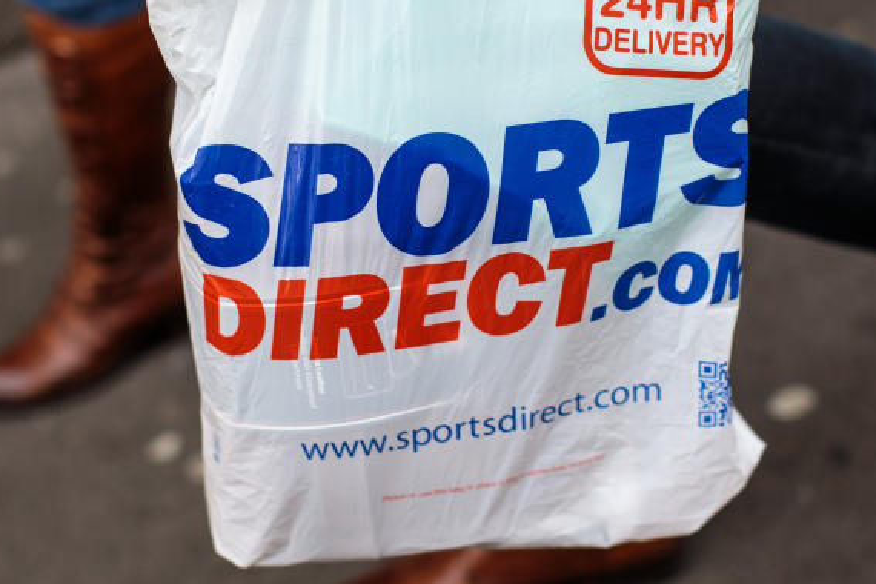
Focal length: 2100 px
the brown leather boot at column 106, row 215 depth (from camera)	189.0 cm
